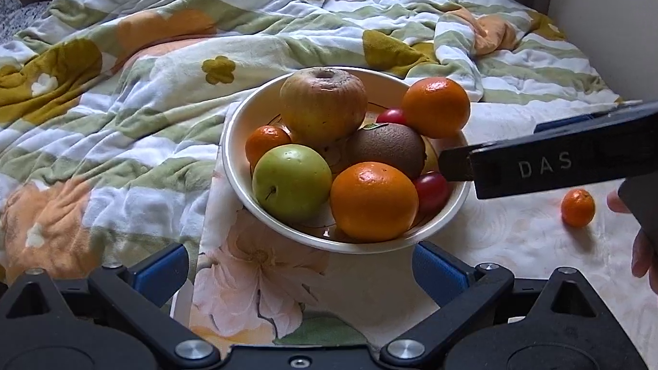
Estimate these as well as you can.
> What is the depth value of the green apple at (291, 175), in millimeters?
Maybe 226 mm.
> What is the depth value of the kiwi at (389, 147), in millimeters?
Maybe 254 mm.
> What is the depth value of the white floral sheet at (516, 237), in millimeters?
Maybe 249 mm.
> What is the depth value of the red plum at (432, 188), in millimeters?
Maybe 243 mm.
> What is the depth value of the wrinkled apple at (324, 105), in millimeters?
Maybe 260 mm.
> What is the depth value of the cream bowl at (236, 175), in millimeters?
Maybe 248 mm.
